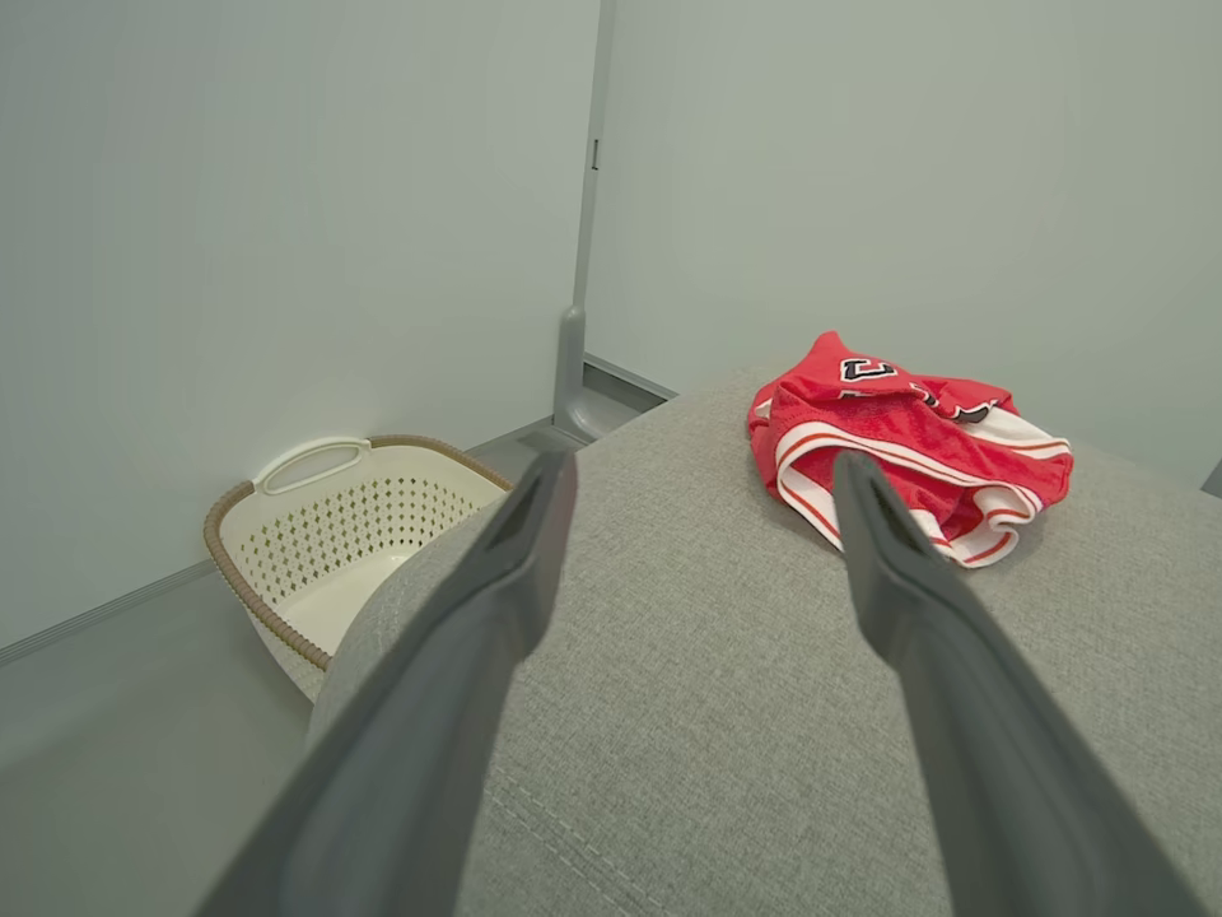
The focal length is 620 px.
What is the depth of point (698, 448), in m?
0.39
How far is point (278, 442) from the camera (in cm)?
56.7
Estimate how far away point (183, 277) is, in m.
0.45
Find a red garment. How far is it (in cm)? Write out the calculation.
Pixel: (975, 469)
Endpoints: (750, 410), (1041, 509)
Apparent span = sqrt((1041 - 750)^2 + (509 - 410)^2) = 307 px
Real span ≈ 15.4 cm
Depth = focal length * real span / apparent span = 620 * 15.4 / 307 = 31.1 cm
